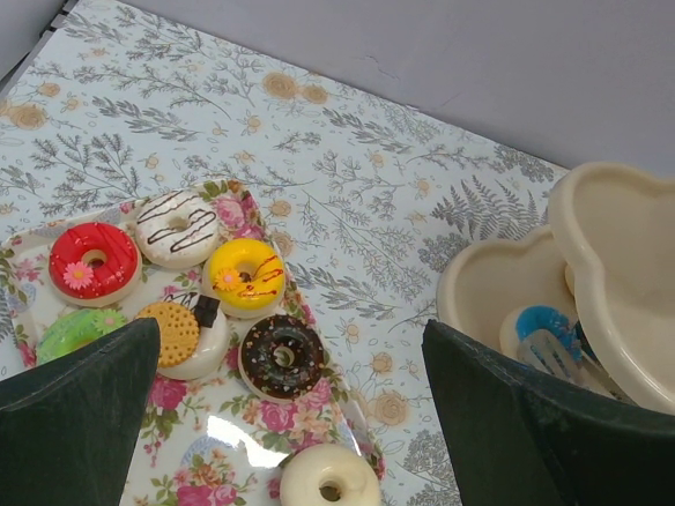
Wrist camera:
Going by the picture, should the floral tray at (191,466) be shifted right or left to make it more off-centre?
left
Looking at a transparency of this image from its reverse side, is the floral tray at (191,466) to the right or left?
right
